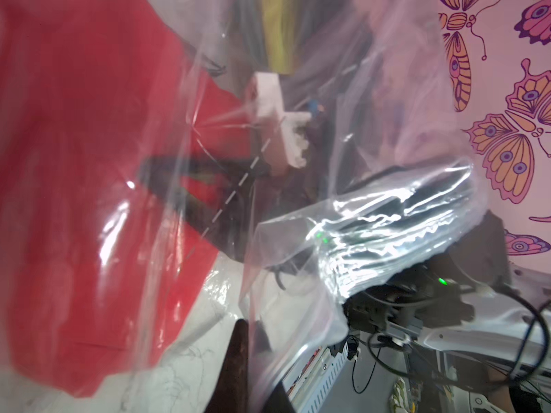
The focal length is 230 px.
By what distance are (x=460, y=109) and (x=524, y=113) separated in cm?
10.5

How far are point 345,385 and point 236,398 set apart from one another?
57.7cm

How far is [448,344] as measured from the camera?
0.349 m

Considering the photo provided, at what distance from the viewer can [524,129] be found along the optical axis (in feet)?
1.800

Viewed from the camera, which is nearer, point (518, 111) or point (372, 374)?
point (518, 111)

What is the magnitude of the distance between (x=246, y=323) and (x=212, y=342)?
23.3 cm

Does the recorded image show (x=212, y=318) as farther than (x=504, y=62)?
No

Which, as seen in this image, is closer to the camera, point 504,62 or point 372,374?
point 504,62

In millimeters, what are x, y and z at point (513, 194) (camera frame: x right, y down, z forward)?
(529, -27, 584)

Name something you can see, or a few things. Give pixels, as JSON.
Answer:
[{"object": "red trousers", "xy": [56, 178]}]

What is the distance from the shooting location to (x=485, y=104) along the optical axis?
0.573 m

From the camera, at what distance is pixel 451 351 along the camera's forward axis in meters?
0.364

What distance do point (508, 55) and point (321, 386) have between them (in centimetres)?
73.1

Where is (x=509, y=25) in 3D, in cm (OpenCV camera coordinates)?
(47.1, -34.4, 52.2)

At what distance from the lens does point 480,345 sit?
1.105 ft

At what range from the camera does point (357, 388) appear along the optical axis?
557 millimetres

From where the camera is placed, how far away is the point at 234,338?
0.264 feet

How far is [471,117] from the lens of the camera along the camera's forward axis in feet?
1.942
